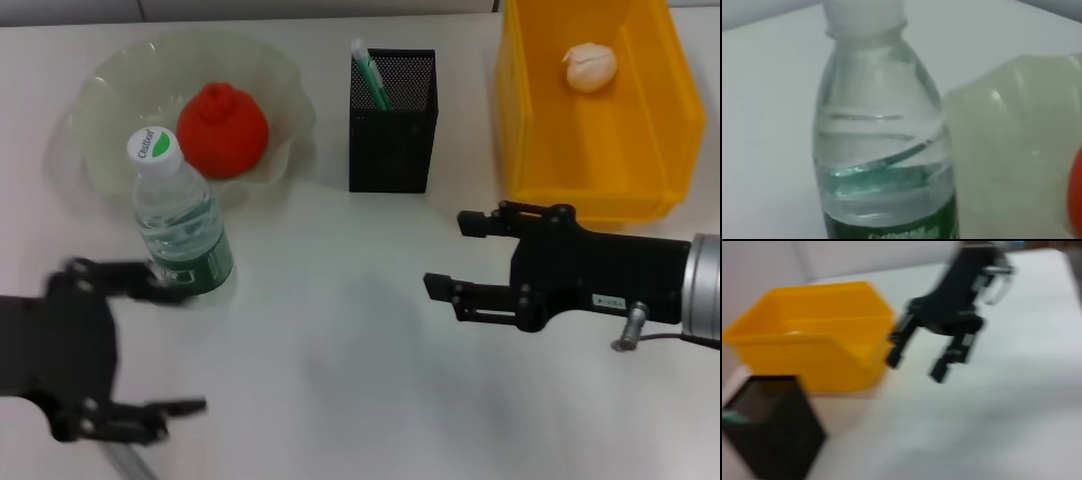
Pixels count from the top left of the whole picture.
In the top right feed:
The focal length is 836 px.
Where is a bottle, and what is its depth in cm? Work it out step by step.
Position in the image: (885, 194)
Edge pixels: (818, 182), (952, 166)
Apparent size = sqrt((952 - 818)^2 + (182 - 166)^2) = 135 px
Real size ≈ 5.6 cm
Distance from the camera = focal length * real size / apparent size = 836 * 5.6 / 135 = 34.7 cm
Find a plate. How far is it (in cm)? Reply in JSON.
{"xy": [1024, 131], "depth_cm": 52.3}
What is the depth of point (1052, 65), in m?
0.54
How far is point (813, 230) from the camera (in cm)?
48.8
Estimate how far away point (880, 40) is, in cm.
32.3
